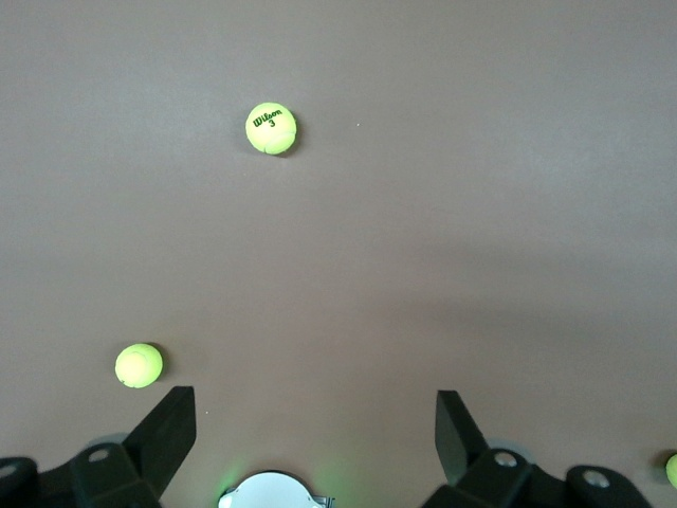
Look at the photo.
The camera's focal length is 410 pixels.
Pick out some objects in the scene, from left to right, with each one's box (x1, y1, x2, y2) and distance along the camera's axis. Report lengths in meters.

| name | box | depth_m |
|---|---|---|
| yellow tennis ball | [115, 344, 163, 388] | 0.626 |
| yellow tennis ball | [245, 103, 297, 155] | 0.545 |

